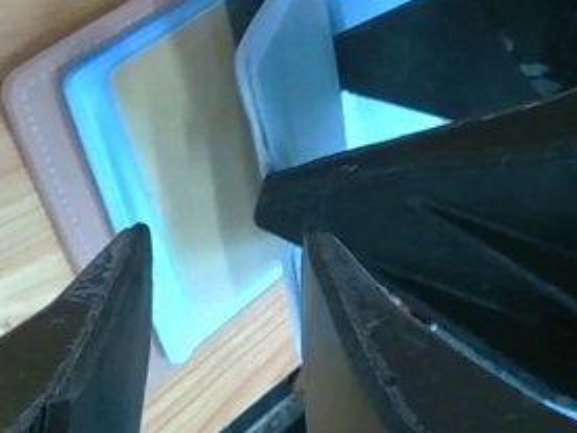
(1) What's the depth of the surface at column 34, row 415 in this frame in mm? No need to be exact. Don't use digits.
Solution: seventy-five millimetres
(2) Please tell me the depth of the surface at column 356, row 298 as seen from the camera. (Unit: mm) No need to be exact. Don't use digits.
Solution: one hundred eleven millimetres
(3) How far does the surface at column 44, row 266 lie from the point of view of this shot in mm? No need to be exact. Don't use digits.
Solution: two hundred thirteen millimetres
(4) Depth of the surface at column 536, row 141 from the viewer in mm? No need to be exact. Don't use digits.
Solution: one hundred sixty-four millimetres
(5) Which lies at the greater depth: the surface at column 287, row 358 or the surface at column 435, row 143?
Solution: the surface at column 287, row 358
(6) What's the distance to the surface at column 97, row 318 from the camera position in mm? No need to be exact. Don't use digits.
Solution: one hundred one millimetres
